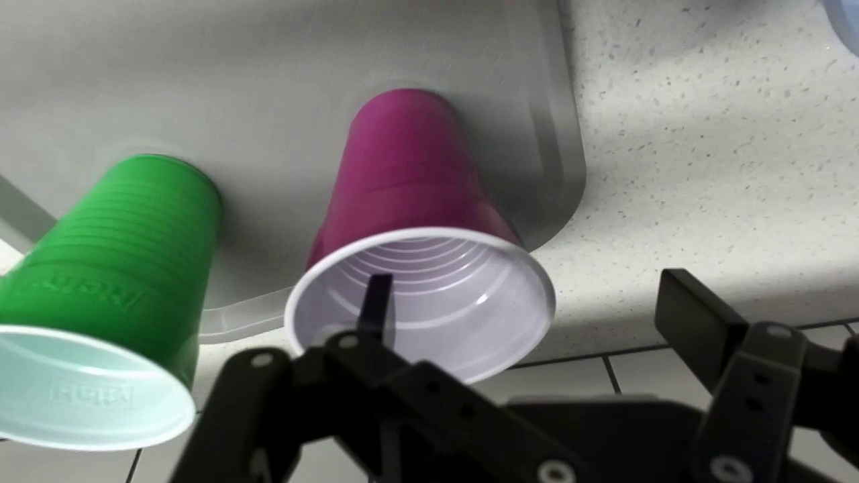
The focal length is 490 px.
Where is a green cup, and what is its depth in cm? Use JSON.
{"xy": [103, 292], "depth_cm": 17.6}
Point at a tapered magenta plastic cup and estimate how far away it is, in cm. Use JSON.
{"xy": [416, 227], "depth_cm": 13.9}
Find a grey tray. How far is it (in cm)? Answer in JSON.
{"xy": [225, 84], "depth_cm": 22.8}
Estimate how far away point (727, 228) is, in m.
0.327
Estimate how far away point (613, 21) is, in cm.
22.5
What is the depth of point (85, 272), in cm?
17.9
